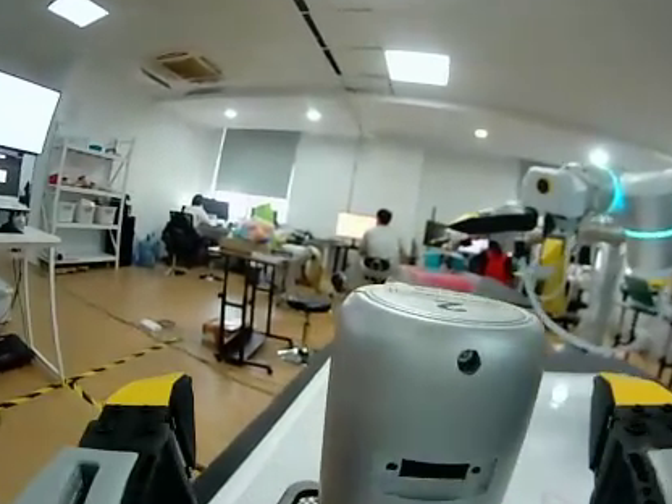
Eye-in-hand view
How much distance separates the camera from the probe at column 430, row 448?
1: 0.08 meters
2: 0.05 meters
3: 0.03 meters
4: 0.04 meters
2
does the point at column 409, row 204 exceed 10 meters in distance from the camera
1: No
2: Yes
1
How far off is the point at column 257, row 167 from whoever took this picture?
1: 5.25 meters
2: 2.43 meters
1
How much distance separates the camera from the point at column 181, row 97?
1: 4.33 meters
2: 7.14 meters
1
